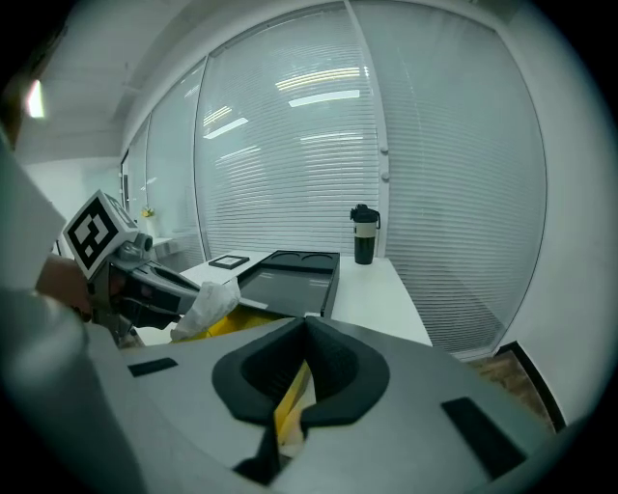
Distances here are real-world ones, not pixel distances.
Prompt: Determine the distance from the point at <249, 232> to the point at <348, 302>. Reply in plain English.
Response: They're about 604 mm apart.

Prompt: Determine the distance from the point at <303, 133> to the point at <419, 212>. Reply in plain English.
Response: They're about 566 mm apart.

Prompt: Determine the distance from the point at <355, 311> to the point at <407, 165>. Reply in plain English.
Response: They're about 545 mm apart.

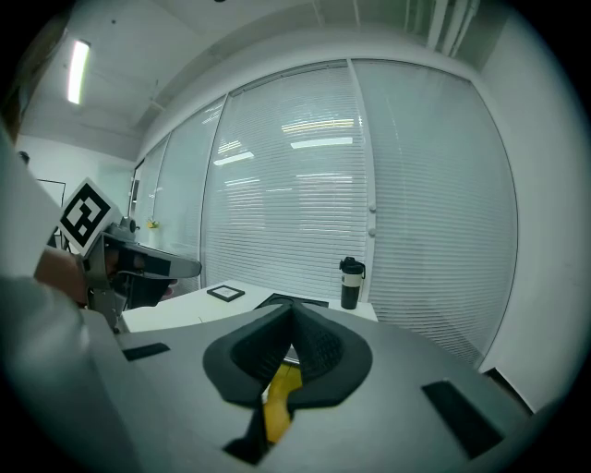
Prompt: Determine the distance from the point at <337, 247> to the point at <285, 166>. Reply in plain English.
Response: They're about 485 mm apart.

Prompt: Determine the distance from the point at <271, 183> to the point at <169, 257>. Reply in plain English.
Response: They're about 657 mm apart.

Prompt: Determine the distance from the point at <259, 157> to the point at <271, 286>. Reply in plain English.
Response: They're about 730 mm apart.

